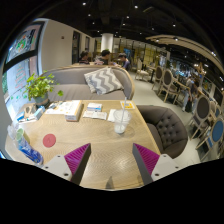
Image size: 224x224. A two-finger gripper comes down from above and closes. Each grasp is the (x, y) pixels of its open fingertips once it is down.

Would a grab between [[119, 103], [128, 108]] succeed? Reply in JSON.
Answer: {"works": true}

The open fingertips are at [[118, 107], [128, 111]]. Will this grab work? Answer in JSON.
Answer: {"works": true}

